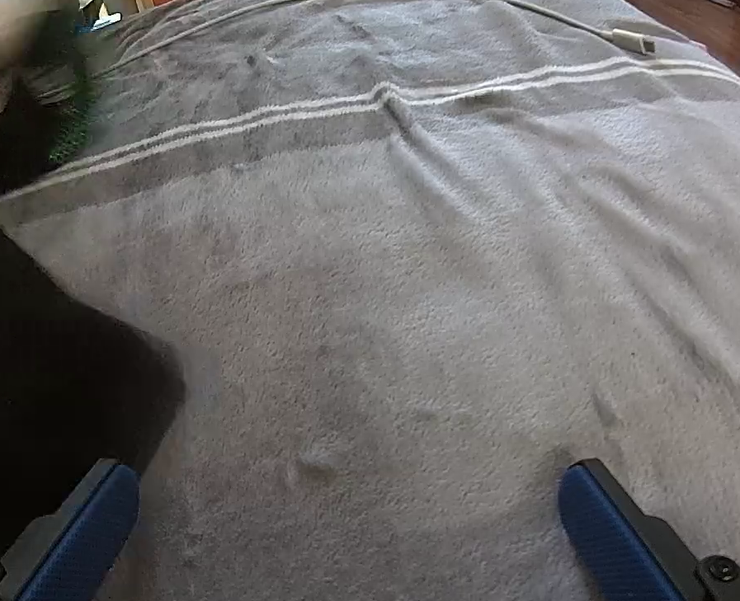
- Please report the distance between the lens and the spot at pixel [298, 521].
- 0.096m.
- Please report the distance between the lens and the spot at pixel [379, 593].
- 0.085m.
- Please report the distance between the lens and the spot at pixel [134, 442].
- 0.110m.
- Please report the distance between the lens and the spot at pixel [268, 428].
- 0.110m.
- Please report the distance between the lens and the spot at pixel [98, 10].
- 0.873m.
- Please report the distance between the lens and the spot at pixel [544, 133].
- 0.168m.
